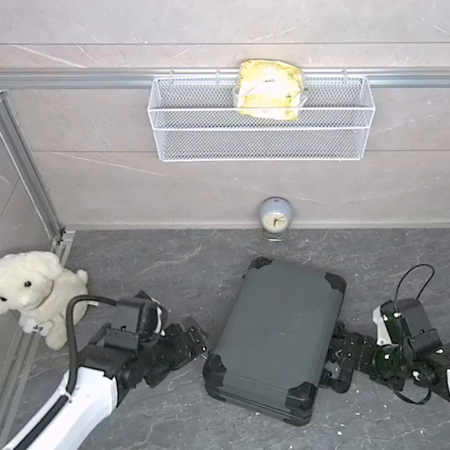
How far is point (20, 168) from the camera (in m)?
1.080
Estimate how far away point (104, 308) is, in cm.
107.8
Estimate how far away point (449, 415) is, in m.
0.910
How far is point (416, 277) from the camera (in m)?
1.124
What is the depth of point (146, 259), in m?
1.171
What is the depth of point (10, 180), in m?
1.062
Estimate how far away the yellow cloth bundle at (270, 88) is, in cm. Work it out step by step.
Edges: (270, 59), (270, 117)
Actual span: about 10.6 cm
Span in the image = 117 - 59 = 58 px
Focal length: about 460 px
Distance from the camera = focal length * actual span / span in the image = 460 * 10.6 / 58 = 84.1 cm
